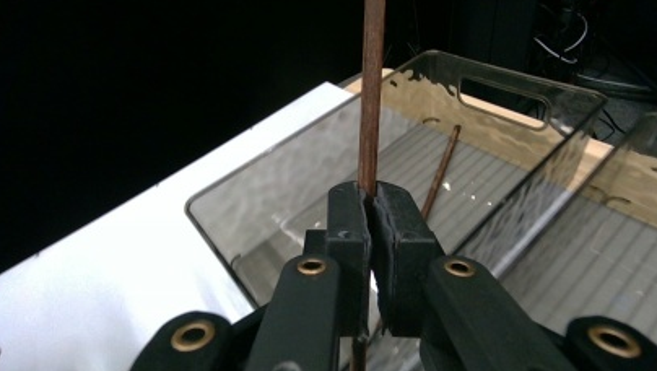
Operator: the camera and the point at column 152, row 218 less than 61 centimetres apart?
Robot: Yes
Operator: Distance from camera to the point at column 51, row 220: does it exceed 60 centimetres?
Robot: No
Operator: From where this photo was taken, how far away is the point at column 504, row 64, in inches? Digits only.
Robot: 46.9
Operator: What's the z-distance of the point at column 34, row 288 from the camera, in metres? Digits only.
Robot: 0.318
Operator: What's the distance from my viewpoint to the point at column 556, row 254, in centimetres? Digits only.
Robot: 24.3
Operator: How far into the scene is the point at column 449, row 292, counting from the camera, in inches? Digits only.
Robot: 2.4
